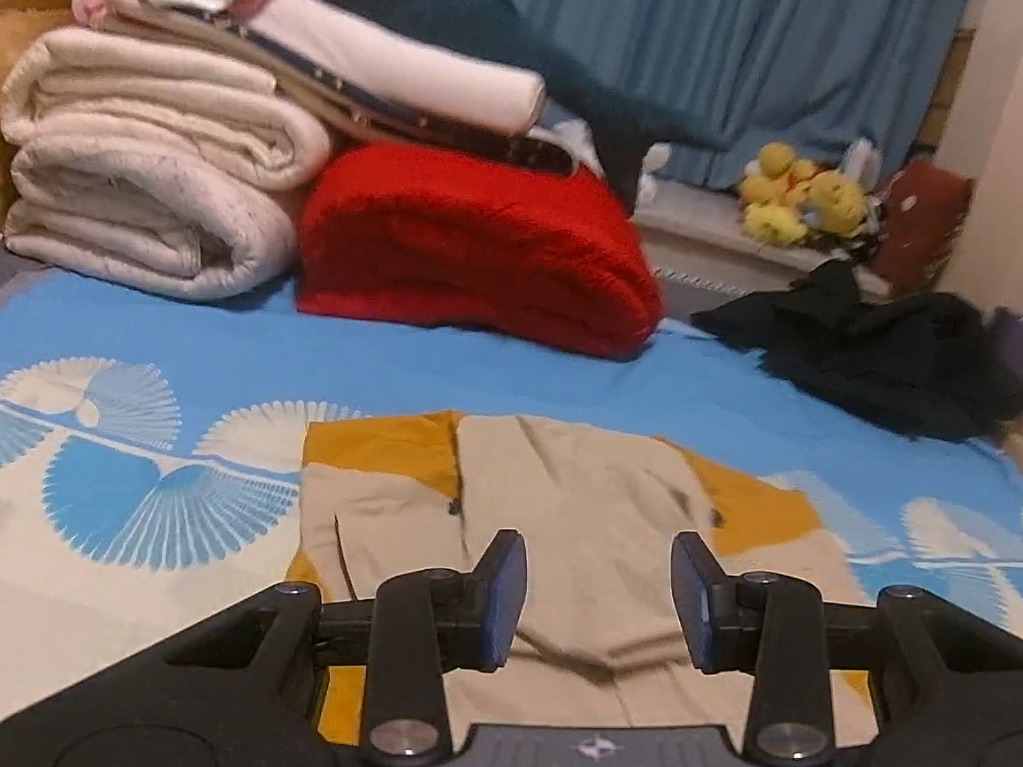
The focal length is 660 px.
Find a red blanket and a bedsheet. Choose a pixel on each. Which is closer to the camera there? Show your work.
Red blanket: at (411, 233), depth ≈ 93.4 cm
Bedsheet: at (107, 444), depth ≈ 57.0 cm
Compare the depths: 57.0 < 93.4
Closer: bedsheet
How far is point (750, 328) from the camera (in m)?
1.36
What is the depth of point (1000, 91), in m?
1.53
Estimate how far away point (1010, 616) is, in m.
0.74
